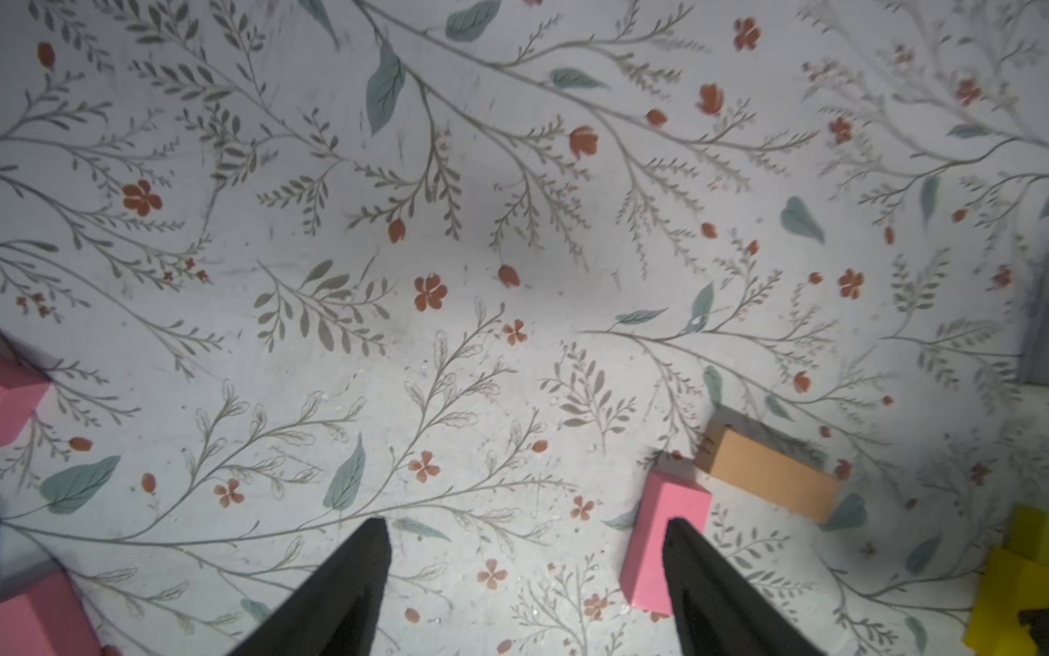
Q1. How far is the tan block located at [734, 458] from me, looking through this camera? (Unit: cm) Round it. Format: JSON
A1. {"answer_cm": 19}

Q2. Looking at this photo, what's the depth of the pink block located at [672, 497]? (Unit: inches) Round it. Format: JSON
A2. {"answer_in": 7}

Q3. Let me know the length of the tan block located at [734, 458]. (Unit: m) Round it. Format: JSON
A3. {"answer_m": 0.08}

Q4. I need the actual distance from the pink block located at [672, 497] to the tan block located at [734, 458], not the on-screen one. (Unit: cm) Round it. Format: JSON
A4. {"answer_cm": 4}

